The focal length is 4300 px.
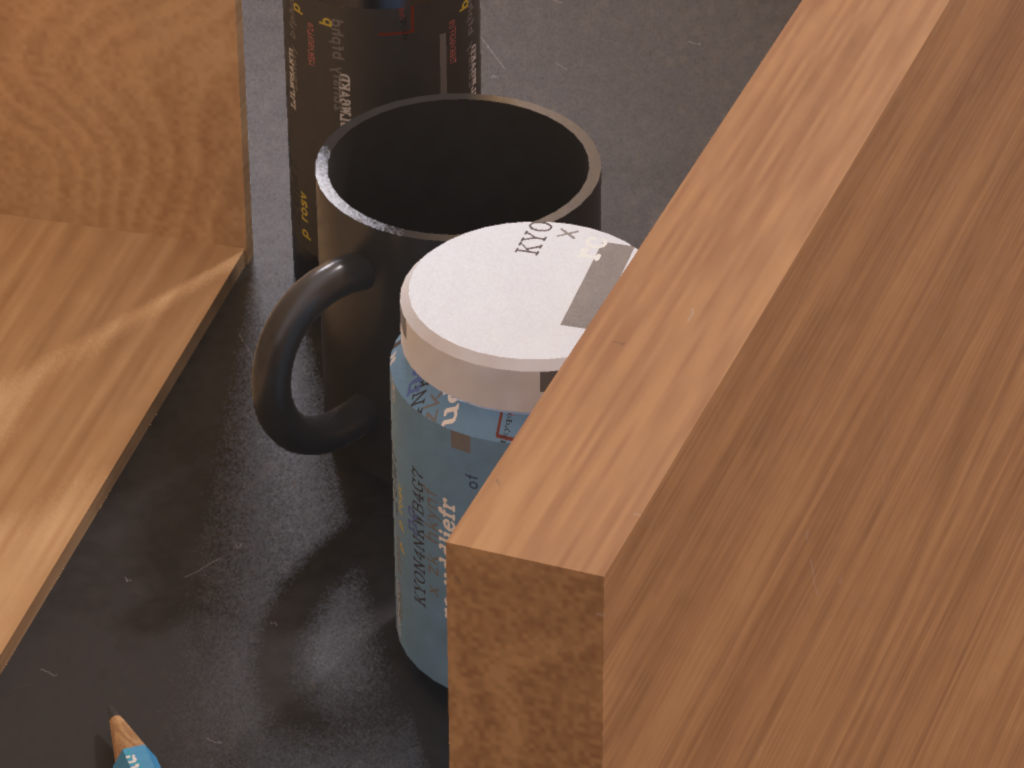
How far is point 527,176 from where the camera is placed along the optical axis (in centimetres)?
111.6

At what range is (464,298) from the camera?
0.98m

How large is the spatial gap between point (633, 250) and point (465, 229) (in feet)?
0.45

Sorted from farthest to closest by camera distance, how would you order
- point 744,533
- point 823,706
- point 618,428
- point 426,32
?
point 426,32, point 823,706, point 744,533, point 618,428

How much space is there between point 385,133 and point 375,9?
0.03m

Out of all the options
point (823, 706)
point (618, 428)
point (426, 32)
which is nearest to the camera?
point (618, 428)

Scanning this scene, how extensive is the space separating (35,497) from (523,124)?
0.16 m

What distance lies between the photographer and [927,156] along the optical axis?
62.8 cm

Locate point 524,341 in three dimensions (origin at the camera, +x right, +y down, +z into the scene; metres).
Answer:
(0.003, -0.010, 0.968)

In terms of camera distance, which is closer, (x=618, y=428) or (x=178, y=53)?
(x=618, y=428)

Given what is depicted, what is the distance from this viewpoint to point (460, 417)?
0.97 m

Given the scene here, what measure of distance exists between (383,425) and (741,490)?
53.2 cm

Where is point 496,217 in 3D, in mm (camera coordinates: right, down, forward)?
(-4, -44, 1127)

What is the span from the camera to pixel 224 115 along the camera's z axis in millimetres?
1159

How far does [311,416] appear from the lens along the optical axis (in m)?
1.08

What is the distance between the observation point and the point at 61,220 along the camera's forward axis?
1193mm

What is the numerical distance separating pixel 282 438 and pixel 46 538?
6.4cm

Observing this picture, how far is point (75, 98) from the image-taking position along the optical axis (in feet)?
3.83

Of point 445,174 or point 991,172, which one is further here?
point 445,174

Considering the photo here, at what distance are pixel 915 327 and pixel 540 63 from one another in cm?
64.1

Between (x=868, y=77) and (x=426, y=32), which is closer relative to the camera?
(x=868, y=77)

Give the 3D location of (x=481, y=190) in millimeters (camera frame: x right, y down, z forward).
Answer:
(-8, -51, 1124)

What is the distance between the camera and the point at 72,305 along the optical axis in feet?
3.80
